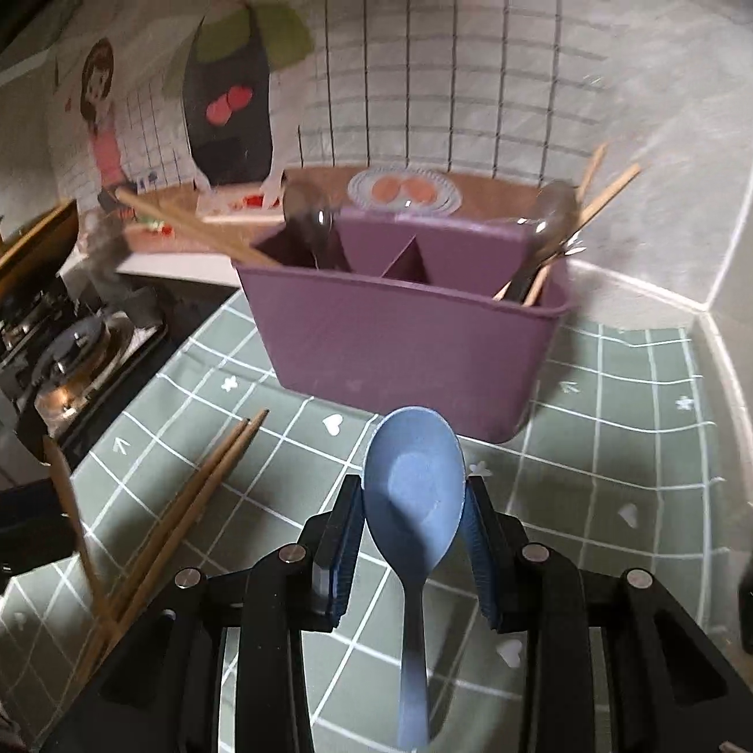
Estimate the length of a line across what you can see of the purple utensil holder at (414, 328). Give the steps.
Real size ≈ 13.2 cm
Opposite edges: (371, 411), (421, 216)
Apparent size = sqrt((421 - 371)^2 + (411 - 216)^2) = 201 px
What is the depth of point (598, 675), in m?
0.123
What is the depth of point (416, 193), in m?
0.300
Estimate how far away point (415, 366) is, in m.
0.194
